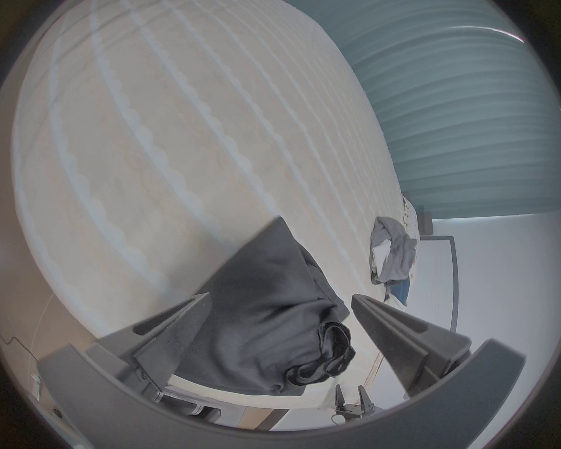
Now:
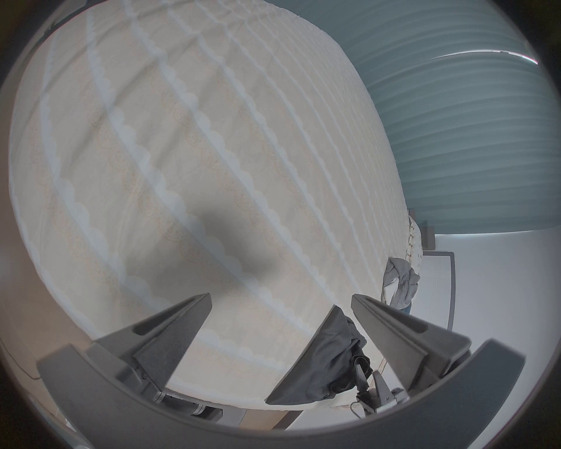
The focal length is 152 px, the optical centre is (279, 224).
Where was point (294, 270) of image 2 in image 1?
[195, 127]
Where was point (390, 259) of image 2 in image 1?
[378, 218]
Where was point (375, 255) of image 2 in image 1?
[353, 196]
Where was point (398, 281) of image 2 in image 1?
[390, 244]
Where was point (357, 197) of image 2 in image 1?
[317, 114]
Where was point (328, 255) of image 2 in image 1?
[259, 139]
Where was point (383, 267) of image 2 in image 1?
[371, 226]
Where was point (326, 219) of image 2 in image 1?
[259, 103]
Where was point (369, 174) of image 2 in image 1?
[339, 110]
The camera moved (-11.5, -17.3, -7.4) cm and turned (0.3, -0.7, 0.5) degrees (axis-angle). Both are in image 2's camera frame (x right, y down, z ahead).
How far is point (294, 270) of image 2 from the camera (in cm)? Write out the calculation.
Match in image 1: (195, 127)
Lens distortion: too large to triangulate
Depth ≈ 21.3 cm
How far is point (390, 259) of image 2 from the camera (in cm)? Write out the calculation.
Match in image 1: (378, 218)
Lens distortion: too large to triangulate
Depth ≈ 55.1 cm
